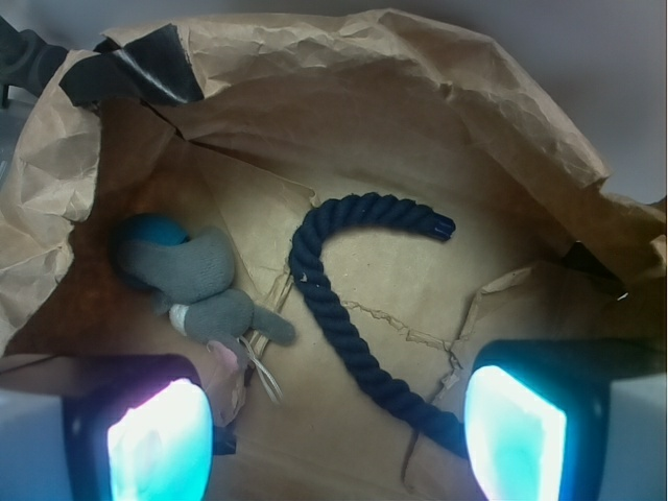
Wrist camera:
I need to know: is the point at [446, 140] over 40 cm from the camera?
no
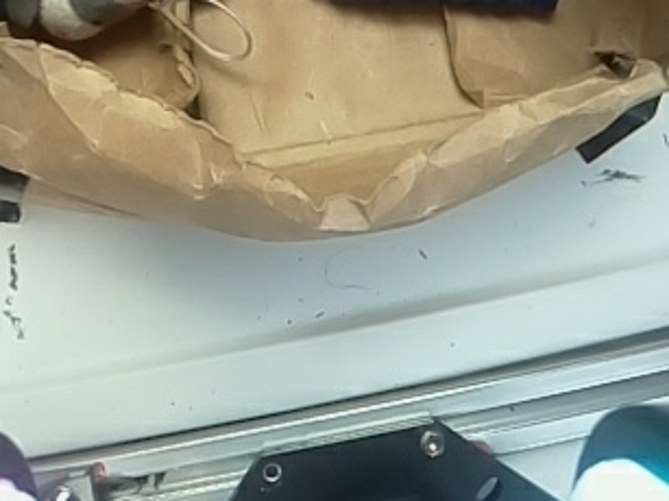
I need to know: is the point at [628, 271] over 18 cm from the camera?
yes
